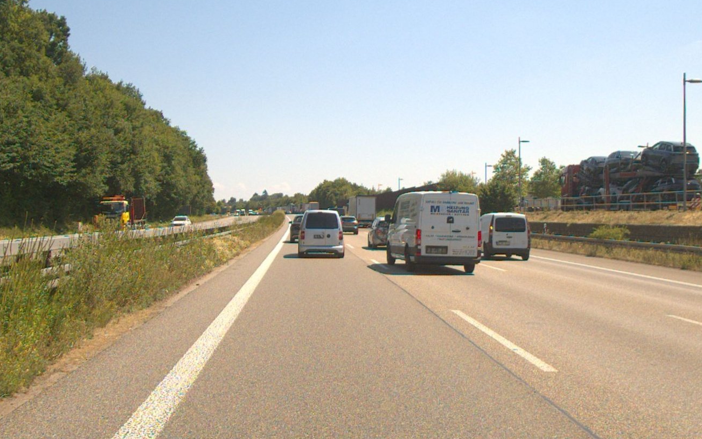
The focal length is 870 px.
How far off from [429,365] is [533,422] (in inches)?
102

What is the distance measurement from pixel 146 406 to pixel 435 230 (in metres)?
17.5

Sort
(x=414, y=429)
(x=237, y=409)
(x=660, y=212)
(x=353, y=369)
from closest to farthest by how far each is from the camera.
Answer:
(x=414, y=429), (x=237, y=409), (x=353, y=369), (x=660, y=212)

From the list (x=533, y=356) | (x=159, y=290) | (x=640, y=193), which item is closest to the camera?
(x=533, y=356)

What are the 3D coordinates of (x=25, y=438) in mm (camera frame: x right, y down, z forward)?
(-2289, 1470, 6062)

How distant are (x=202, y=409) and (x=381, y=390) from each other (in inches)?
67.8

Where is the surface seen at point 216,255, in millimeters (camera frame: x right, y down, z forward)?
(-4304, 1111, 27698)

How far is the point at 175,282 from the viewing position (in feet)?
59.5

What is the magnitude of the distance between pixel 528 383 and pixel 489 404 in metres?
1.28

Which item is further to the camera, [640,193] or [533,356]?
[640,193]

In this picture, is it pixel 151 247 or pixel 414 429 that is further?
pixel 151 247

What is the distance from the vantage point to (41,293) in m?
10.4

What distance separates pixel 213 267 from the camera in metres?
25.6

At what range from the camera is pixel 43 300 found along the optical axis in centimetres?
1034

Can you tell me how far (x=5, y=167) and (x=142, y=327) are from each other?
206 feet

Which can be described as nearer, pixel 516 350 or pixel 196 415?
pixel 196 415

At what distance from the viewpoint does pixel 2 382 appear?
7618 millimetres

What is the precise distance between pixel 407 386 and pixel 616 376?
2397 mm

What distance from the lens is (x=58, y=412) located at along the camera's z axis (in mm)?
6815

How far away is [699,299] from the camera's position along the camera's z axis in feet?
59.8

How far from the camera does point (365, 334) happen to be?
38.7 ft

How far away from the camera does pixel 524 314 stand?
14.9 meters

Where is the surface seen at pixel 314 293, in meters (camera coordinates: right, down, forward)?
(-0.75, 1.44, 17.85)
